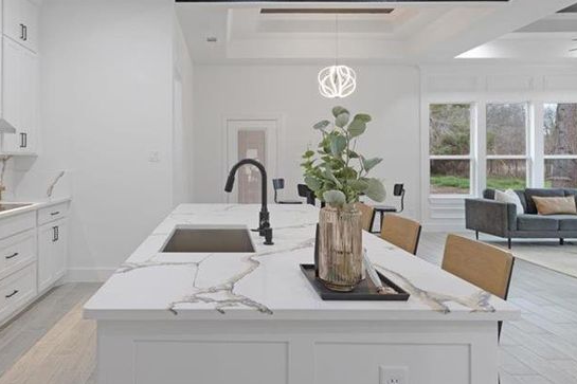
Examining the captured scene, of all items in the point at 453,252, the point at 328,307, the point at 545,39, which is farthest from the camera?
the point at 545,39

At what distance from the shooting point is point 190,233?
2520 millimetres

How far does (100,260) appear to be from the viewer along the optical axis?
4481 mm

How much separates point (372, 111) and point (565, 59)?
132 inches

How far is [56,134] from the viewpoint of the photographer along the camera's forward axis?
4.32 meters

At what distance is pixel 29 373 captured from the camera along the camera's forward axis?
2.60 meters

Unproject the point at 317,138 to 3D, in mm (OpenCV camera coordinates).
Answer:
(462, -959, 8106)

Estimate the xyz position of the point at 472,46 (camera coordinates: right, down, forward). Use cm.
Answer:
(266, -217, 706)

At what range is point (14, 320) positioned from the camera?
11.2ft

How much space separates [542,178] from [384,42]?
3805 mm

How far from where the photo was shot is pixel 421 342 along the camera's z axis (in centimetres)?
132

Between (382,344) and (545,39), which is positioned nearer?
(382,344)

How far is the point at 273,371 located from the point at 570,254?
6.66 metres

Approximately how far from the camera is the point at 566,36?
25.3 feet

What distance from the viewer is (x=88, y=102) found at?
14.2ft

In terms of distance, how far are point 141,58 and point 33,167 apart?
1553 mm

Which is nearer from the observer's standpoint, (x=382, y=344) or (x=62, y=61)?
(x=382, y=344)

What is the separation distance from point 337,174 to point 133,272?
744 millimetres

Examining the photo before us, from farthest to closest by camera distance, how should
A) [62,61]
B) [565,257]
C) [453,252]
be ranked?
1. [565,257]
2. [62,61]
3. [453,252]

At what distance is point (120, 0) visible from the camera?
14.0 feet

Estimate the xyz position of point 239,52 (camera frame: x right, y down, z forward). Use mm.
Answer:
(-830, -2354, 7488)

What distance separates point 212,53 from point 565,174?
6.72 metres

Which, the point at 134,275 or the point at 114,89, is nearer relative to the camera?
the point at 134,275
